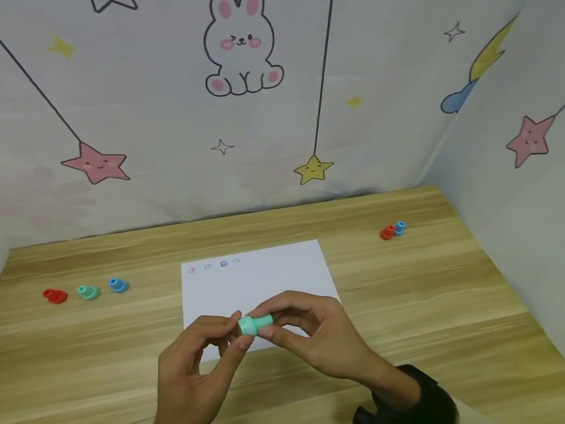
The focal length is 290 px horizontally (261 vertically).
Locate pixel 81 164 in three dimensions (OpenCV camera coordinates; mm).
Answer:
(-344, -91, 485)

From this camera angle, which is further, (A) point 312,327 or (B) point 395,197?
(B) point 395,197

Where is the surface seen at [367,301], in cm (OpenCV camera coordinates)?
(16.2, 19.1, 55.8)

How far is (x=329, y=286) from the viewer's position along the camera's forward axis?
0.572 meters

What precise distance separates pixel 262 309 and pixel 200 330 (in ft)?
0.229

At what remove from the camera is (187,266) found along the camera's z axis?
0.592m

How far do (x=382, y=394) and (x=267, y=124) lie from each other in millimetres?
455

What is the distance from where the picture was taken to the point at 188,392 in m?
0.275

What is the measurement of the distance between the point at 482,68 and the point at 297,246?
47.2cm

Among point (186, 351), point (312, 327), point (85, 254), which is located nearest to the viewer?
point (186, 351)

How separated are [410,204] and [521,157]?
22.5cm

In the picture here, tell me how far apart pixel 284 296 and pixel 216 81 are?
1.112ft

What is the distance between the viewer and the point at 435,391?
13.12 inches

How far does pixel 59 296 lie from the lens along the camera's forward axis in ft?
1.757

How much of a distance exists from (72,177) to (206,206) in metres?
0.251

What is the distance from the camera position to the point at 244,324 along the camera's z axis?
1.021ft

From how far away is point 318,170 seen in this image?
0.639 meters

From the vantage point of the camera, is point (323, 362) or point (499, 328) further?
point (499, 328)

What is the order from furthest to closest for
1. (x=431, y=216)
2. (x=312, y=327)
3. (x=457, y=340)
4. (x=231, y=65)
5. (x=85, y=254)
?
1. (x=431, y=216)
2. (x=85, y=254)
3. (x=457, y=340)
4. (x=231, y=65)
5. (x=312, y=327)

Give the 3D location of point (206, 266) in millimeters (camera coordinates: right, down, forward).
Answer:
(-159, 127, 595)

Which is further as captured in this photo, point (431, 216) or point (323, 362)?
point (431, 216)

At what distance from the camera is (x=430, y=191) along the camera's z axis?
0.729 m

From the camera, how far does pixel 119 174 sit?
522 millimetres
